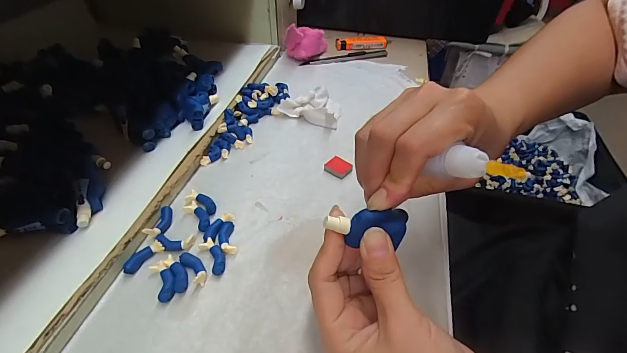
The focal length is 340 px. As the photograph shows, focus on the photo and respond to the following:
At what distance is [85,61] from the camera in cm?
37.9

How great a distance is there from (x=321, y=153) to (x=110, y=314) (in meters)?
0.217

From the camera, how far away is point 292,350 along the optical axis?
0.677ft

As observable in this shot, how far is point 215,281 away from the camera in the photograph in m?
0.239

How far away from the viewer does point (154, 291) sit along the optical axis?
0.231 m

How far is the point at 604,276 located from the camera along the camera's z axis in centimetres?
19.8

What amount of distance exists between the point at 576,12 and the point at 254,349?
1.254ft

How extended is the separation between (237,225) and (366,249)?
5.11 inches

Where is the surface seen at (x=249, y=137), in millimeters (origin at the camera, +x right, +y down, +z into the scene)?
(-67, -41, 357)

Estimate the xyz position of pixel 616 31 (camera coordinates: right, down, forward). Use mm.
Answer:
(245, -117, 274)

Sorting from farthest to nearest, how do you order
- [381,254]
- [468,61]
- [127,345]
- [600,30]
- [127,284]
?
1. [468,61]
2. [600,30]
3. [127,284]
4. [127,345]
5. [381,254]

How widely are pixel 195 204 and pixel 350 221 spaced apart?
0.494ft

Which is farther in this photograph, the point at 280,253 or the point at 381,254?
the point at 280,253

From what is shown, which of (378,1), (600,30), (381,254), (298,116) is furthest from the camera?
(378,1)

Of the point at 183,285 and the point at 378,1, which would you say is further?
the point at 378,1

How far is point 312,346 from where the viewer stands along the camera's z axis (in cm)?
21.0

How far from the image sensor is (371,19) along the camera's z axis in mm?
564

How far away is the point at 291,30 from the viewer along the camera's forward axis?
18.63 inches

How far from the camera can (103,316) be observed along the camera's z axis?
21.8cm

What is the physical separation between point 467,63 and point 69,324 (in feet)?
4.323

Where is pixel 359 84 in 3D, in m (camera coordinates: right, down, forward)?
(0.062, -0.123, 0.456)

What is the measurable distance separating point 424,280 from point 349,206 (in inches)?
3.33

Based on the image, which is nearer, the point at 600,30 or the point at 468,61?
the point at 600,30
